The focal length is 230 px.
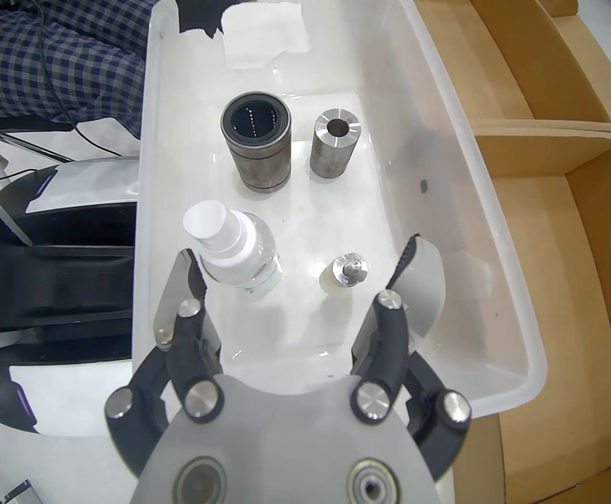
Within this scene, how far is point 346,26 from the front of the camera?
0.189 metres

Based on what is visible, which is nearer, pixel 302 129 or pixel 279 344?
pixel 279 344

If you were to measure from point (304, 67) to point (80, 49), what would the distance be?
1.355ft

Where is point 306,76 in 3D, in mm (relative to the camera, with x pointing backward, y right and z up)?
(-232, 11, 176)

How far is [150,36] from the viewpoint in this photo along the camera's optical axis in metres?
0.150

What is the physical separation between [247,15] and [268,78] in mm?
59

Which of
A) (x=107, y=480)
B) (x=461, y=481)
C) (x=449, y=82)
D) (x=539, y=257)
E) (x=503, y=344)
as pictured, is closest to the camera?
(x=503, y=344)

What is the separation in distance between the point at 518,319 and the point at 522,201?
19.3cm

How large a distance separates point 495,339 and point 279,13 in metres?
0.277

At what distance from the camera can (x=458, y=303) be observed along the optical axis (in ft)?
0.483

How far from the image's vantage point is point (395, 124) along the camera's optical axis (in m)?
0.196

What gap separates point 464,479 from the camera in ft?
0.518

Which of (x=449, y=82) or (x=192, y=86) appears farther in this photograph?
(x=192, y=86)

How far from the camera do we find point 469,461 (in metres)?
0.159

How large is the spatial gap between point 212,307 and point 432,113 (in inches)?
8.97

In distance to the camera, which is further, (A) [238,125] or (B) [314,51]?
(B) [314,51]

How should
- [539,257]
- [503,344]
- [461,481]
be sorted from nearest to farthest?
[503,344]
[461,481]
[539,257]

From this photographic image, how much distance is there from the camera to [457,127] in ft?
0.433

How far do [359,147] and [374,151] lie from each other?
0.054ft

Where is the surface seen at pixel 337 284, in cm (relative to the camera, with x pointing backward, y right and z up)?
(-17.5, 3.1, -3.1)

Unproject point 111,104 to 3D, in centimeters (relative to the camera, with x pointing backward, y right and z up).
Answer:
(-39.3, -33.3, 25.3)

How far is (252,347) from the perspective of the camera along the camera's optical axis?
197mm

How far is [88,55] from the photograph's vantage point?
0.344m
